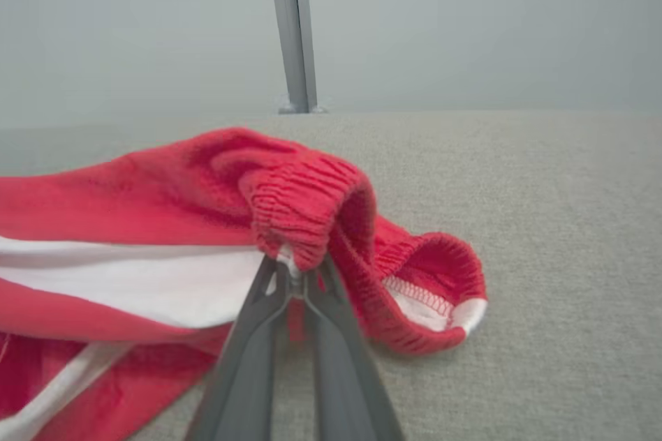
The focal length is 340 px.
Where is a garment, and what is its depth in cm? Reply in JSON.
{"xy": [89, 262], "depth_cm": 14.1}
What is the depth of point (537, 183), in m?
0.223
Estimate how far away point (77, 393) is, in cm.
15.0
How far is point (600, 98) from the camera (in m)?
0.537
